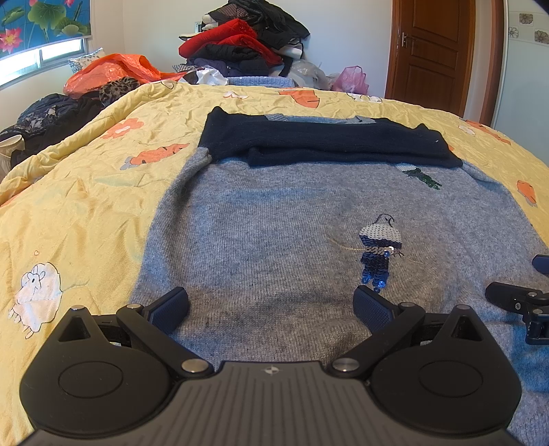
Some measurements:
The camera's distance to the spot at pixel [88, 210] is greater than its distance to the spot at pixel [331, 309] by 2.8in.
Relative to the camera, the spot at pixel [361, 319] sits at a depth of 4.8in.
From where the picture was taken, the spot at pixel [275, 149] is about 11.0in away.
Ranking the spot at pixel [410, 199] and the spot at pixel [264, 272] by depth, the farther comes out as the spot at pixel [410, 199].
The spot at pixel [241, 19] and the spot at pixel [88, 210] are 66.6in apart.
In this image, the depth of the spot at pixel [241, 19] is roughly 49.1in.
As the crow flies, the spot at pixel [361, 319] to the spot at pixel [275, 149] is 8.4in.
